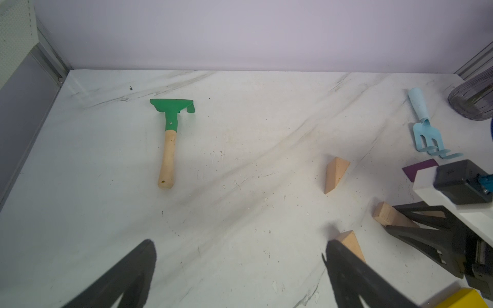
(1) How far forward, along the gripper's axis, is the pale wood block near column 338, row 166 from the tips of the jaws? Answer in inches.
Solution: 7.4 in
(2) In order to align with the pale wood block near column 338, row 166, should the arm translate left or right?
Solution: right
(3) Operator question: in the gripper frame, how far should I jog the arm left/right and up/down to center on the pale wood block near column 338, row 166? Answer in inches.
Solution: 6.4 in to the right, then 2.5 in down
